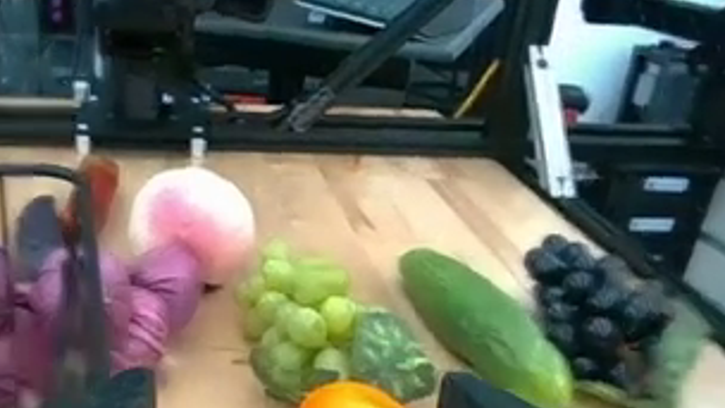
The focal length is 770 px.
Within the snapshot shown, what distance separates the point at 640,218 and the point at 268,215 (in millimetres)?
438

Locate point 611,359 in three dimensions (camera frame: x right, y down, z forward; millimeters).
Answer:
(128, 82, 424)

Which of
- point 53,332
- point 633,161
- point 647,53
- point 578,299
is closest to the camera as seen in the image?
point 53,332

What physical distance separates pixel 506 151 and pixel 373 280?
0.336 metres

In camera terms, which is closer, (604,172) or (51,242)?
(51,242)

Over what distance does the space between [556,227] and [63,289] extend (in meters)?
0.442

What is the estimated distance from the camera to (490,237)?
0.628 meters

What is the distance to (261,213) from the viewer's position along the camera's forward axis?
0.619 m

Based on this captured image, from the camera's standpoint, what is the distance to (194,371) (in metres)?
0.401

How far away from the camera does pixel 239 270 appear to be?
1.587 ft

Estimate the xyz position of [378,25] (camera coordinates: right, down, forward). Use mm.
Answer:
(14, -226, 1026)

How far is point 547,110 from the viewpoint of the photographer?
0.769m

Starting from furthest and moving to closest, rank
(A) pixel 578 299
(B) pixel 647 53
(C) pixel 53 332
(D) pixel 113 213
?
(B) pixel 647 53 > (D) pixel 113 213 > (A) pixel 578 299 > (C) pixel 53 332

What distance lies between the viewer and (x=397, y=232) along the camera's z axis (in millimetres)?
617

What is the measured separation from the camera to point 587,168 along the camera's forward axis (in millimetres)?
850

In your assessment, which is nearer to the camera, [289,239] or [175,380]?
[175,380]

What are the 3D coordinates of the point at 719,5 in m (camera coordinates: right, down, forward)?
(0.344, -0.192, 0.848)

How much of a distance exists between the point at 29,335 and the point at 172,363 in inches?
3.56

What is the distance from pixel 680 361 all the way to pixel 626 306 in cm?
4.0

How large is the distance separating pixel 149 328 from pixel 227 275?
11.7cm

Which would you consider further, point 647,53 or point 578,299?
point 647,53

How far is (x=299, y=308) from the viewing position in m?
0.382

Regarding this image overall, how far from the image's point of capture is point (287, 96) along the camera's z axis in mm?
1115
